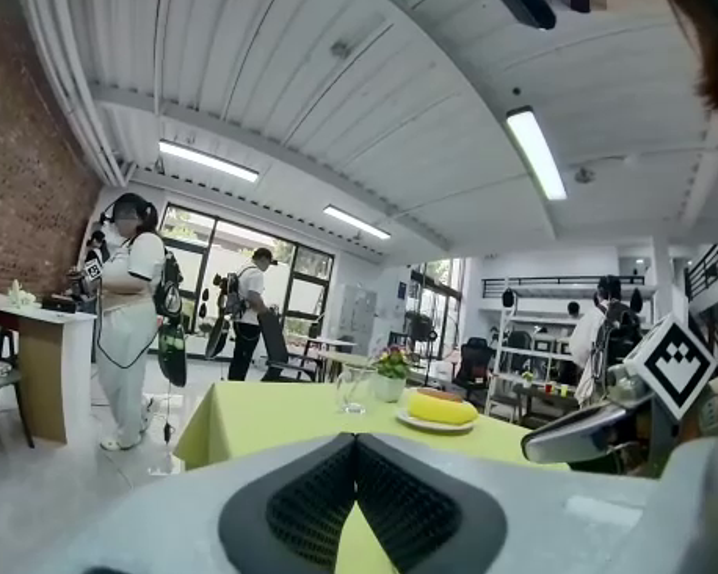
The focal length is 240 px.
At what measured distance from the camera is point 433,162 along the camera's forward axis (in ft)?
8.26

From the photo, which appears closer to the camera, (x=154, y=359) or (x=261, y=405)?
(x=261, y=405)

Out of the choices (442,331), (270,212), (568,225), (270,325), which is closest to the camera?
(270,325)

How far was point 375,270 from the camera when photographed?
5.40 m

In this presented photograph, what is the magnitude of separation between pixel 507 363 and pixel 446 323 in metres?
1.92

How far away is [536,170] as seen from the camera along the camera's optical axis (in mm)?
1744

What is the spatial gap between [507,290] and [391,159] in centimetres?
227.7

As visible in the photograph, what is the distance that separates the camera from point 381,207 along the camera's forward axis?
348.8 centimetres

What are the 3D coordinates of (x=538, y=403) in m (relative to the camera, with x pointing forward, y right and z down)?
(2.335, 2.276, 1.404)

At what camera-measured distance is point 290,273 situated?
475.5cm

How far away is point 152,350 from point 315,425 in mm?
4405

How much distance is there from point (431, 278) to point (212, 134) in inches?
179.21

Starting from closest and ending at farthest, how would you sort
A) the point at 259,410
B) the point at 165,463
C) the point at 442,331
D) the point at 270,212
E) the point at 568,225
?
1. the point at 259,410
2. the point at 165,463
3. the point at 568,225
4. the point at 270,212
5. the point at 442,331

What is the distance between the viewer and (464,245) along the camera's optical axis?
4.30 m

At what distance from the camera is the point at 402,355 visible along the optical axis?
0.61m

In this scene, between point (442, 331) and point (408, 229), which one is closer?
point (408, 229)

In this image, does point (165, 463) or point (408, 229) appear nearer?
point (165, 463)

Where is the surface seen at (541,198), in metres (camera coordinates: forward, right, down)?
(2.392, 2.164, -1.113)

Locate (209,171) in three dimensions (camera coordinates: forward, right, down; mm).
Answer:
(3147, -2261, -1823)

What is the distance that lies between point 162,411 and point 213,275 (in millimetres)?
2823

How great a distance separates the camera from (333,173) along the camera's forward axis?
2985 millimetres

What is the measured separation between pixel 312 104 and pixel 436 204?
2126mm

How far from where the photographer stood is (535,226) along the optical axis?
3141 mm
